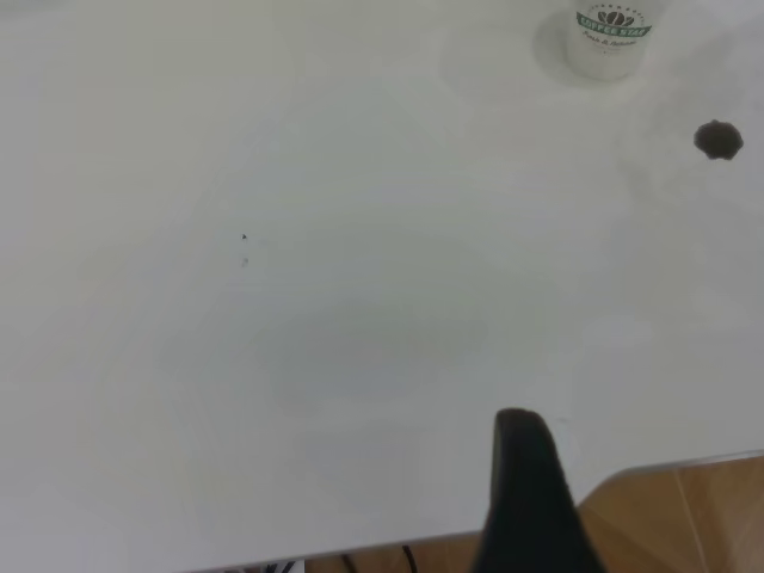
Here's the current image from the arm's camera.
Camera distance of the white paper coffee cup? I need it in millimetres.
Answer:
Around 553 mm
